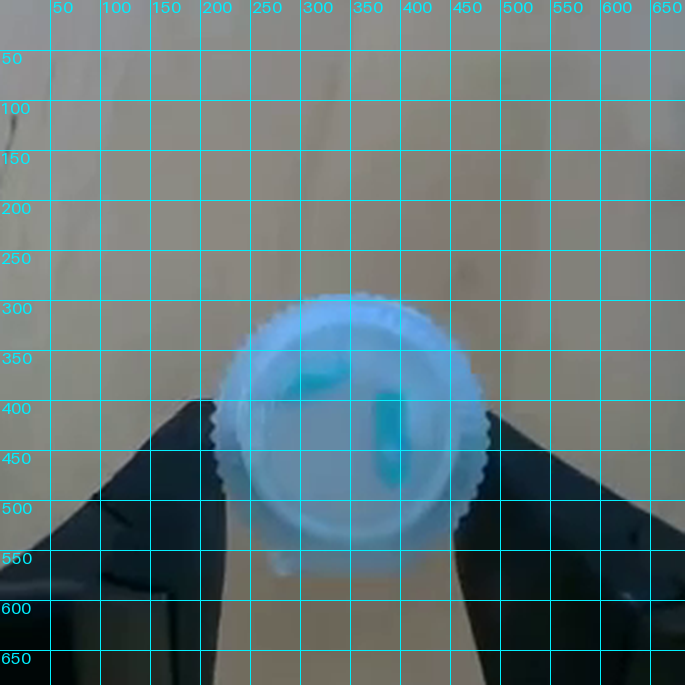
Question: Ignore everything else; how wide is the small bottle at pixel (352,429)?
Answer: 32 mm.

